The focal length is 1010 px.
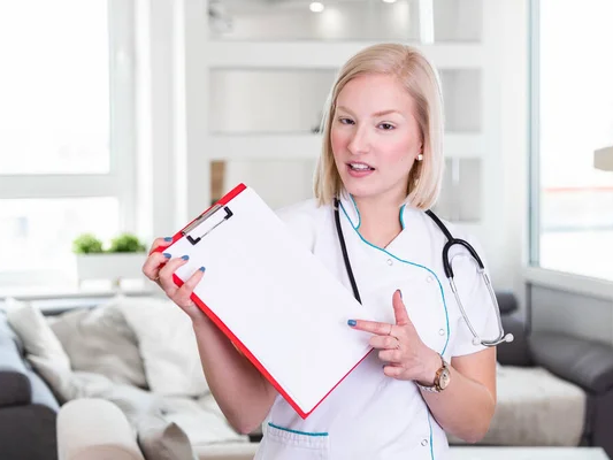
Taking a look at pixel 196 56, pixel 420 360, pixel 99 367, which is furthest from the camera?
pixel 196 56

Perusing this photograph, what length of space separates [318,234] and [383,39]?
3.44 meters

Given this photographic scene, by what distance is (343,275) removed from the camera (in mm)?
1349

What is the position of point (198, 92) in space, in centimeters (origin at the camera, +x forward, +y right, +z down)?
(454, -49, -62)

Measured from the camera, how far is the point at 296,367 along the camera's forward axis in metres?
1.27

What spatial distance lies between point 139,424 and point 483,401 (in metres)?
1.15

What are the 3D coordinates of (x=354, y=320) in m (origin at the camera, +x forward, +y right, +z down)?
(1.26, 0.06, 0.11)

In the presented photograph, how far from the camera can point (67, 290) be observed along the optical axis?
186 inches

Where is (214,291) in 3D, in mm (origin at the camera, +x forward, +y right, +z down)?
(1254, -115, 77)

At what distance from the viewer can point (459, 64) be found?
4697mm

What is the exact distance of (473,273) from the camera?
1415 millimetres

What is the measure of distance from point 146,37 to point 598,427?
267cm

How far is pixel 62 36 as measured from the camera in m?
4.94

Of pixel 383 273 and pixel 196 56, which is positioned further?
pixel 196 56

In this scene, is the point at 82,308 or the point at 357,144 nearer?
the point at 357,144

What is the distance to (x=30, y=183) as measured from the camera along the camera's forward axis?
484 centimetres

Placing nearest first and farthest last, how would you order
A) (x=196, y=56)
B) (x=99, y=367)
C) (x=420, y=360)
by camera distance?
(x=420, y=360) < (x=99, y=367) < (x=196, y=56)

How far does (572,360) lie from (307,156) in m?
1.53

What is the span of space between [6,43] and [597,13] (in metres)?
2.74

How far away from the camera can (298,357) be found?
4.18ft

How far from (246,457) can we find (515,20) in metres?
3.06

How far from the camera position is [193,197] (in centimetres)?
453
